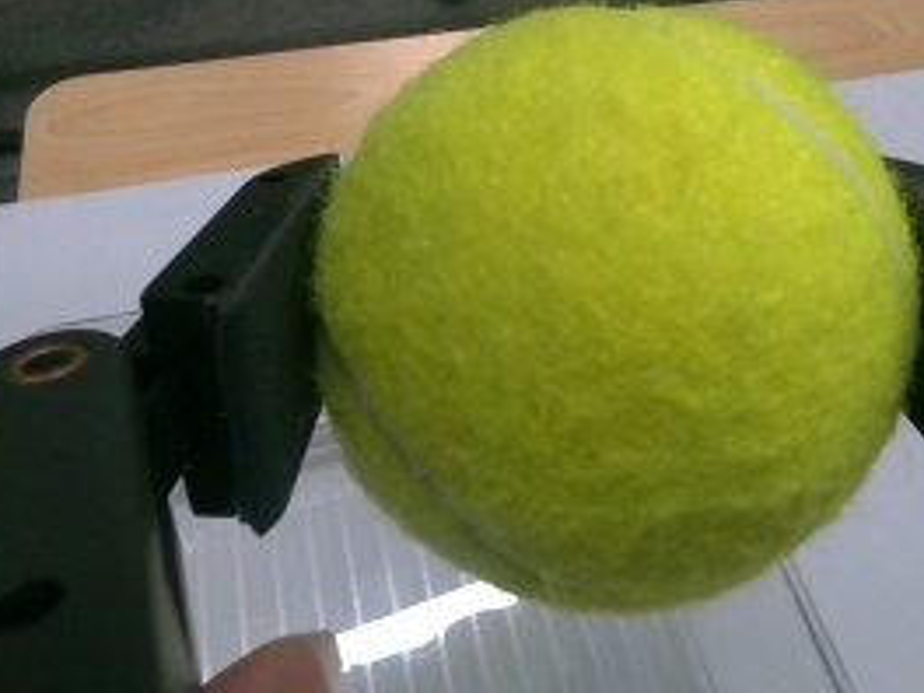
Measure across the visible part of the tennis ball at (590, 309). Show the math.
Physical size ≈ 6.8 cm
Edges: (320, 309), (915, 309)
Size in the image = 915 - 320 = 595 px
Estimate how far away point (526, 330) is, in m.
0.07
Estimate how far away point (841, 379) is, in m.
0.08
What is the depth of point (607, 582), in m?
0.08
